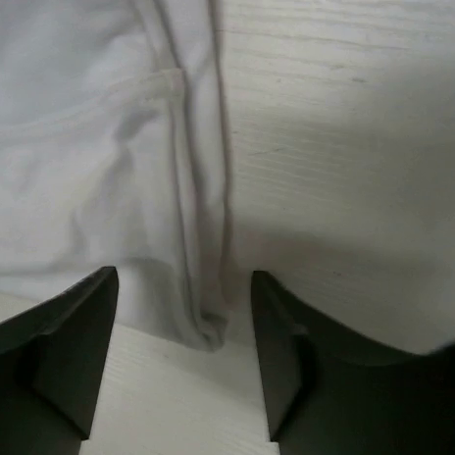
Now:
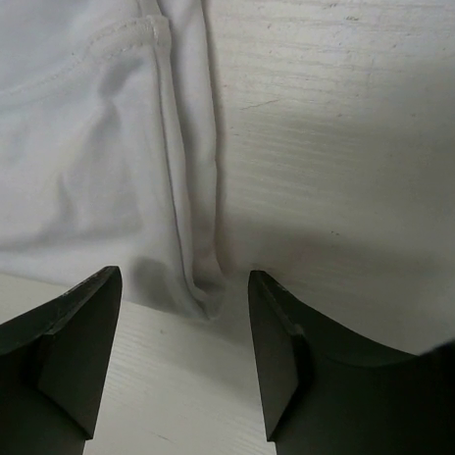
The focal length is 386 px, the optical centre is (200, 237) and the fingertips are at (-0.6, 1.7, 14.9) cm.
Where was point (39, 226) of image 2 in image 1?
[51, 256]
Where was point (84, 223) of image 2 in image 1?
[95, 255]
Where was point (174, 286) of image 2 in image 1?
[180, 316]
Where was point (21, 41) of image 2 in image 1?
[38, 83]
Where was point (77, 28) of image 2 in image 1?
[95, 77]
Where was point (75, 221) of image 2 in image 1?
[87, 253]
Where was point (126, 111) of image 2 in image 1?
[140, 156]
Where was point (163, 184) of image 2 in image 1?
[173, 223]
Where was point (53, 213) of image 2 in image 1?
[65, 245]
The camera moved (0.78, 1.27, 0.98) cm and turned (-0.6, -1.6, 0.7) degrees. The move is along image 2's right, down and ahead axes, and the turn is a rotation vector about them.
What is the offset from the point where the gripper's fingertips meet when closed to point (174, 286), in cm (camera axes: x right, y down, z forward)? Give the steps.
Match in image 1: (180, 316)
Lens distortion: small
Corrected for the turn = (180, 316) rotated by (0.6, 1.6, -0.7) degrees = (192, 312)
Disparity in y = 312 - 286 = 26 px
Pixels from centre = 312 - 237 = 75 px
Depth = (focal length * move down - pixels from centre * move ahead) / disparity = (386 * 1.27 - 75 * 0.98) / 26 = (490.22 - 73.5) / 26 = 416.72 / 26 = 16.0 cm
Right of the camera = (x - centre x) * depth / focal length = (174 - 200) * 16.0 / 386 = -1.1 cm
Down from the camera = (y - centre y) * depth / focal length = (286 - 237) * 16.0 / 386 = 2.0 cm
From the fingertips = (right, down, depth) - fingertips = (-1.1, 2.0, 16.0) - (-0.6, 1.7, 14.9) = (-0.5, 0.3, 1.1) cm
Between the fingers? maybe
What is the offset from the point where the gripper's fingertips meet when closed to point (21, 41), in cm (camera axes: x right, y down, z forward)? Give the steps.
Match in image 1: (38, 83)
Lens distortion: small
Corrected for the turn = (38, 83) rotated by (0.6, 1.6, -0.7) degrees = (48, 82)
Disparity in y = 82 - 41 = 41 px
Pixels from centre = 82 - 237 = -155 px
Depth = (focal length * move down - pixels from centre * move ahead) / disparity = (386 * 1.27 - (-155) * 0.98) / 41 = (490.22 - (-151.9)) / 41 = 642.12 / 41 = 15.7 cm
Right of the camera ~ -7.4 cm
Down from the camera ~ -8.1 cm
From the fingertips = (right, down, depth) - fingertips = (-7.4, -8.1, 15.7) - (-0.6, 1.7, 14.9) = (-6.8, -9.8, 0.8) cm
Between the fingers? no
